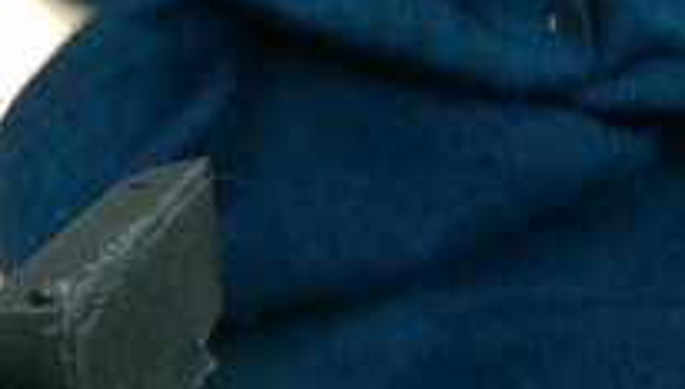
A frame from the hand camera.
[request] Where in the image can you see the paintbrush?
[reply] I don't see any paintbrush in this image.
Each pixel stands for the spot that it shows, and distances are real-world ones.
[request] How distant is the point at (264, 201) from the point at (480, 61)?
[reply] 5.9 cm
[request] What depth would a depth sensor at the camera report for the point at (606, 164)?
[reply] 17.1 cm
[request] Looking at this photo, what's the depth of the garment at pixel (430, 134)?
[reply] 16.7 cm
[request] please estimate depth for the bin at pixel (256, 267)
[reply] I can't spot any bin.
